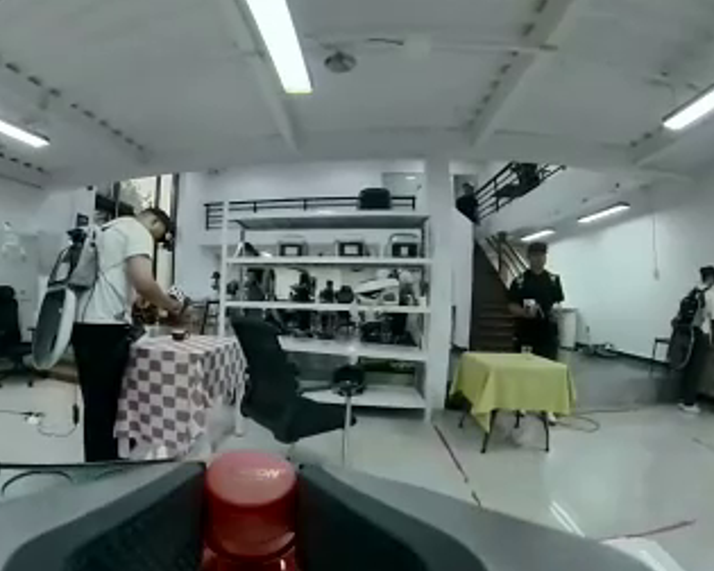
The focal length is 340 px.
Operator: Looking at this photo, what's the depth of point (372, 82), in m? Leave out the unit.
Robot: 2.834
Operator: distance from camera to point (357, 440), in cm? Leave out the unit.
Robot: 253.3
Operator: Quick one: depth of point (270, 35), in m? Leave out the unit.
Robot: 1.684
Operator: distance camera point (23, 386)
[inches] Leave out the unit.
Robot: 95.4
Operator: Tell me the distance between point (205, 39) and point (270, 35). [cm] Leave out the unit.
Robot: 77.8
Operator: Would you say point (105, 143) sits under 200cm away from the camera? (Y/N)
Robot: N
